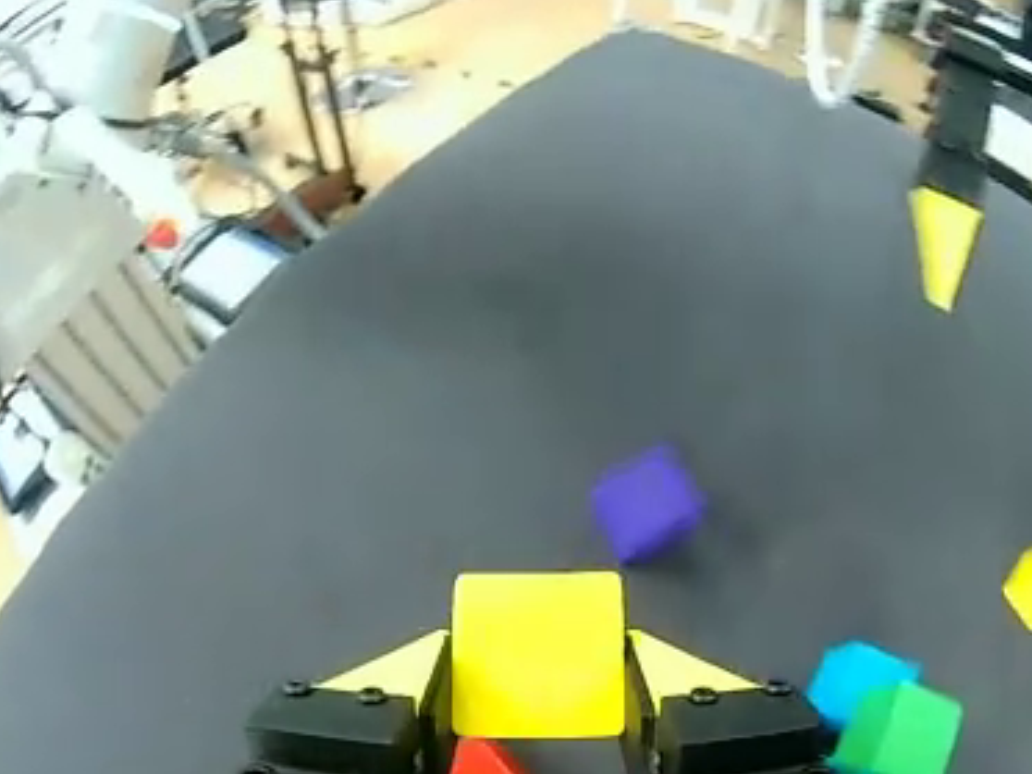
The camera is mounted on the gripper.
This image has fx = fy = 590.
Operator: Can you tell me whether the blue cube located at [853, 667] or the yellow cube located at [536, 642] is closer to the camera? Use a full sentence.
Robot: For the blue cube located at [853, 667] versus the yellow cube located at [536, 642], closer to the camera is the yellow cube.
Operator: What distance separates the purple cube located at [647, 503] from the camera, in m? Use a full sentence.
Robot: The purple cube located at [647, 503] is at a depth of 0.208 meters.
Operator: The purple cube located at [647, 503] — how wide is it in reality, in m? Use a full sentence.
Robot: The span of the purple cube located at [647, 503] from edge to edge is 0.037 meters.
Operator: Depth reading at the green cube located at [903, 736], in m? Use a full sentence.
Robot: The distance from the camera to the green cube located at [903, 736] is 0.138 meters.
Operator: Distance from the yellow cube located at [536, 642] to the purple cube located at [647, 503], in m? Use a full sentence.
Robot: The Euclidean distance from the purple cube located at [647, 503] to the yellow cube located at [536, 642] measures 0.117 meters.
